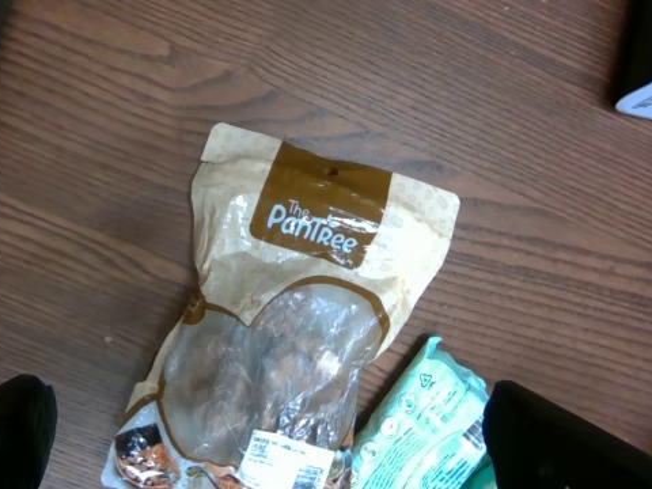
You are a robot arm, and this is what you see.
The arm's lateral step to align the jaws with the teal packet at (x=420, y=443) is ten centimetres to the right.
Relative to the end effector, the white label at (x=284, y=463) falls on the right.
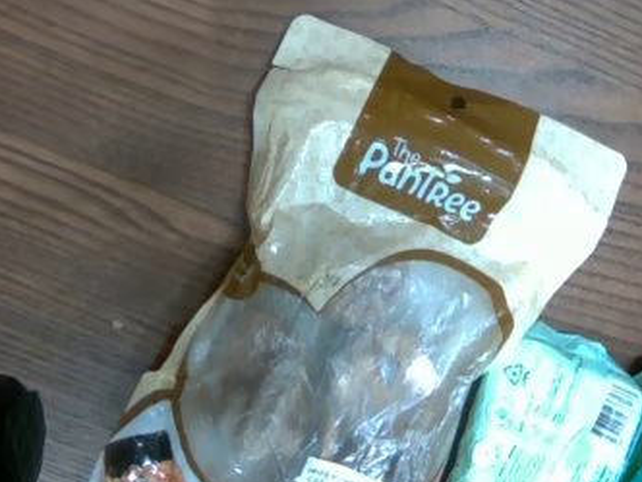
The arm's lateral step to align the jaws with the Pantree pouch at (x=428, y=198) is four centimetres to the right.
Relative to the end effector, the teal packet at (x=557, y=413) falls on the right.
